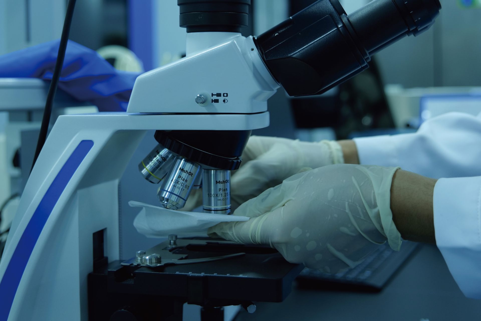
Prompt: What's the distance to the folded wipe cloth @ (176, 221) from the camera position? Spell it out.
Response: twenty-four inches

Prompt: Along the viewing direction, how far away is the latex glove @ (321, 216)? Spell it out.
Response: twenty-three inches

Prompt: How far away does the silver objective lens @ (178, 183) sit from the point where this was shot? Spell it out.
Response: twenty-three inches

Prompt: Would the black keyboard @ (360, 272) be more than 20 inches from the camera in this shot?
Response: yes

Prompt: camera to the spot at pixel (206, 25) distance pls
Spell it out.
Response: twenty-three inches

Prompt: Estimate the camera's range to the spot at pixel (78, 270). Spell it out.
Response: twenty-four inches

